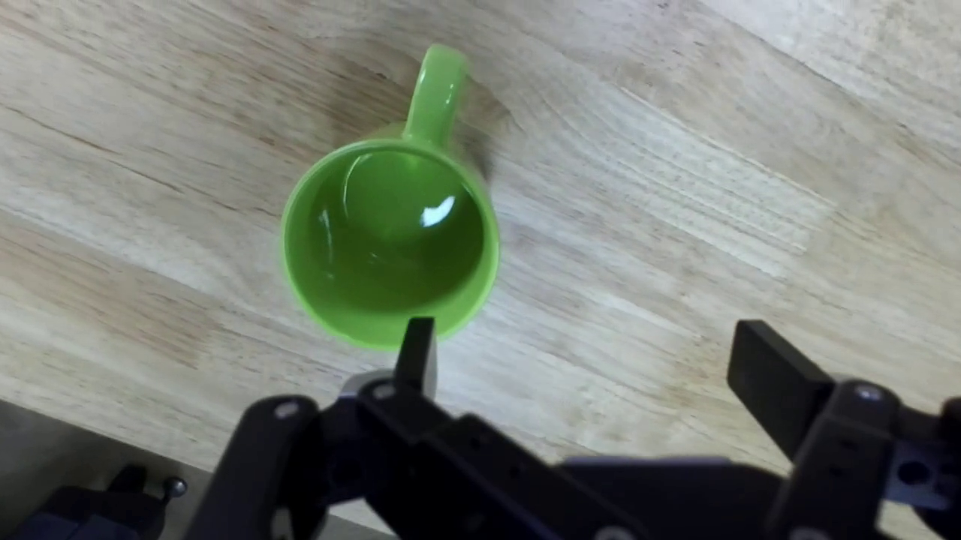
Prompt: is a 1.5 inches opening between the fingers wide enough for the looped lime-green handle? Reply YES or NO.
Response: YES

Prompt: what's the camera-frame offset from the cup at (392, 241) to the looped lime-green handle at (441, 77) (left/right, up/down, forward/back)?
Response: 1.4 inches to the right, then 2.3 inches up, then 3.7 inches back

